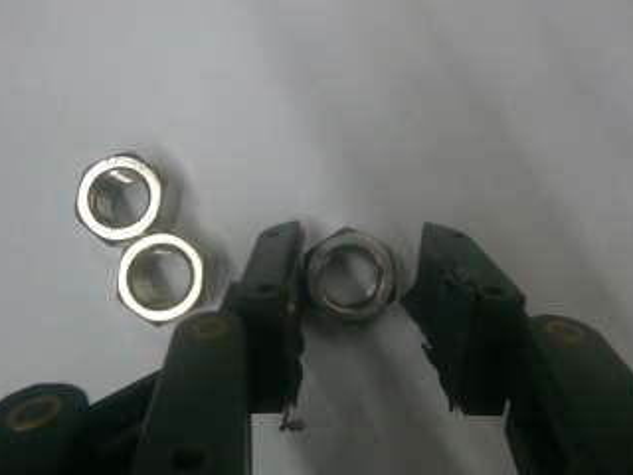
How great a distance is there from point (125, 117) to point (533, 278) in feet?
0.382

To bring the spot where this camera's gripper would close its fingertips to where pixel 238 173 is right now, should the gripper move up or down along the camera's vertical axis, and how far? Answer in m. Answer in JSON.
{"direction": "up", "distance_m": 0.023}

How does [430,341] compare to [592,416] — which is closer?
[592,416]

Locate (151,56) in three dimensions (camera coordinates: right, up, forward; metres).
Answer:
(-0.045, 0.050, 0.117)

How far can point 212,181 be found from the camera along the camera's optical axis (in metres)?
0.114

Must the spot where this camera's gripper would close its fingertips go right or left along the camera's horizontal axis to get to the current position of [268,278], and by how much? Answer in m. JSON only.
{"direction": "left", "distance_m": 0.018}

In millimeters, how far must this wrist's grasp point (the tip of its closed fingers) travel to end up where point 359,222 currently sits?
10

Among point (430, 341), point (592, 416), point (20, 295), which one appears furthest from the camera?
point (20, 295)

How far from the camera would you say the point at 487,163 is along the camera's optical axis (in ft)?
0.375

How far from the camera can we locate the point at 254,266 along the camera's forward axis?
81 mm

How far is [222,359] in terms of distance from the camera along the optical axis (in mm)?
63

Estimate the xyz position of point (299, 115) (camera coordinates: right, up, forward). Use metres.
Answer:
(-0.005, 0.033, 0.116)

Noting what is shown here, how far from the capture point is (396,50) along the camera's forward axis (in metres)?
0.117

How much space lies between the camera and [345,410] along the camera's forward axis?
0.355 feet

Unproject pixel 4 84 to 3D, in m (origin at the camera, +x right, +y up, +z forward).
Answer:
(-0.085, 0.042, 0.117)

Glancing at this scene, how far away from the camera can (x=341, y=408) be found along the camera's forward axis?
0.355 ft

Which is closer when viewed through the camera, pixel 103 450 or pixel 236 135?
pixel 103 450

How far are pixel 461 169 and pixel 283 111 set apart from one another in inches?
1.97

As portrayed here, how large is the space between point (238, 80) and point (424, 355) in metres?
0.088

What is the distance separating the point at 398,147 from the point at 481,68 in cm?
3.2

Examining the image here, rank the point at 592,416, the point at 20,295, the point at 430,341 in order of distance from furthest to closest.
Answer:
1. the point at 20,295
2. the point at 430,341
3. the point at 592,416

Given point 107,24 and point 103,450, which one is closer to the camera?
point 103,450

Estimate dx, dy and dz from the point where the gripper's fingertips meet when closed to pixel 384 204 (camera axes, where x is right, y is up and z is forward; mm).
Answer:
(9, 15, 1)

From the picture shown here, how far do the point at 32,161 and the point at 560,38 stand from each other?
0.485 ft

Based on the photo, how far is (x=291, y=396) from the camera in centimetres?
7.7

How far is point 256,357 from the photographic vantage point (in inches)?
2.90

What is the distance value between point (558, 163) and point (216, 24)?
3.95 inches
